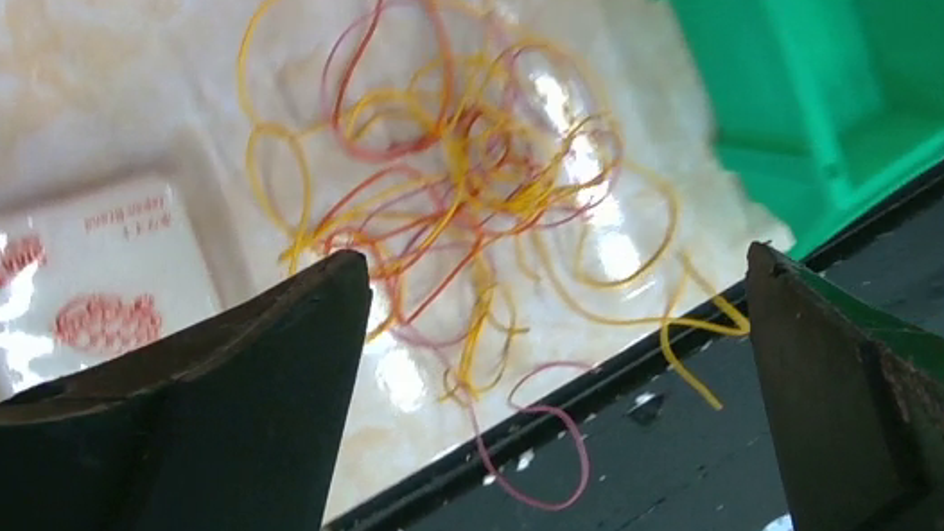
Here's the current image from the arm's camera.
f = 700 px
Prompt: Give the straight-line distance between the white card and the tool tip. Measure in cm. A rough figure will do.
Response: 18

